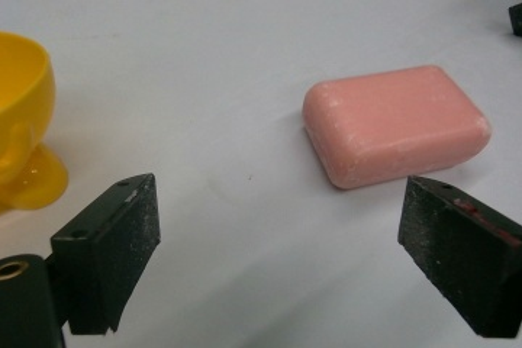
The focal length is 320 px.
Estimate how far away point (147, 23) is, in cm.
23.1
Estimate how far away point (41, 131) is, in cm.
12.3
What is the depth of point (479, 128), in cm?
14.2
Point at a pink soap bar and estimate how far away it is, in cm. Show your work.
Position in the image: (398, 126)
Edges: (313, 140), (473, 105)
Size in pixels = sqrt((473 - 313)**2 + (140 - 105)**2) = 164 px
True size ~ 7.7 cm
Distance from the camera = focal length * true size / size in pixels = 320 * 7.7 / 164 = 15.0 cm
